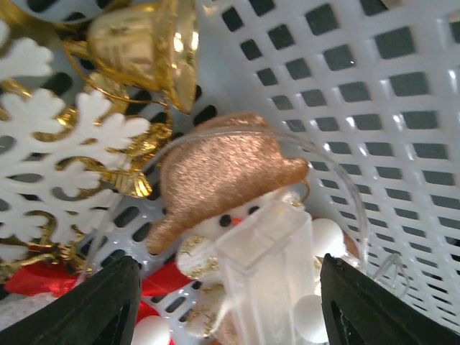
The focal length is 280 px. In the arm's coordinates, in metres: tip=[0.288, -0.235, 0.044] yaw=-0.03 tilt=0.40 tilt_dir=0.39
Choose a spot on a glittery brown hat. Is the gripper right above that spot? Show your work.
Glittery brown hat: pixel (210, 176)
Spot straight below the gripper: (232, 271)
Gap right in the picture ≈ -0.005 m
Gap up in the picture ≈ 0.032 m
Picture right, in the arm's axes = (cos(yaw), sin(yaw)) = (cos(-0.03), sin(-0.03)) = (1.000, -0.030)
Picture up, in the arm's axes = (-sin(yaw), cos(yaw)) = (0.030, 1.000)
Move = gap right × picture right + gap up × picture up = -0.005 × (1.000, -0.030) + 0.032 × (0.030, 1.000) = (-0.004, 0.032) m
New position = tip + move = (0.288, -0.235) + (-0.004, 0.032) = (0.284, -0.203) m
Length of the move = √((-0.004)² + 0.032²) = 0.032 m
Lined up (within 0.02 m)? 0.032 ≥ 0.02, so no
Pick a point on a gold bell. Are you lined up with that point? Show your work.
Gold bell: pixel (142, 46)
Spot straight below the gripper: (232, 271)
Gap right in the picture ≈ -0.023 m
Gap up in the picture ≈ 0.070 m
Picture right, in the arm's axes = (cos(yaw), sin(yaw)) = (cos(-0.03), sin(-0.03)) = (1.000, -0.030)
Picture up, in the arm's axes = (-sin(yaw), cos(yaw)) = (0.030, 1.000)
Move = gap right × picture right + gap up × picture up = -0.023 × (1.000, -0.030) + 0.070 × (0.030, 1.000) = (-0.021, 0.071) m
New position = tip + move = (0.288, -0.235) + (-0.021, 0.071) = (0.267, -0.164) m
Length of the move = √((-0.021)² + 0.071²) = 0.074 m
Lined up (within 0.02 m)? 0.074 ≥ 0.02, so no
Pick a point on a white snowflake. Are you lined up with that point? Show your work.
White snowflake: pixel (31, 176)
Spot straight below the gripper: (232, 271)
Gap right in the picture ≈ -0.055 m
Gap up in the picture ≈ 0.036 m
Picture right, in the arm's axes = (cos(yaw), sin(yaw)) = (cos(-0.03), sin(-0.03)) = (1.000, -0.030)
Picture up, in the arm's axes = (-sin(yaw), cos(yaw)) = (0.030, 1.000)
Move = gap right × picture right + gap up × picture up = -0.055 × (1.000, -0.030) + 0.036 × (0.030, 1.000) = (-0.054, 0.038) m
New position = tip + move = (0.288, -0.235) + (-0.054, 0.038) = (0.234, -0.197) m
Length of the move = √((-0.054)² + 0.038²) = 0.066 m
Lined up (within 0.02 m)? 0.066 ≥ 0.02, so no
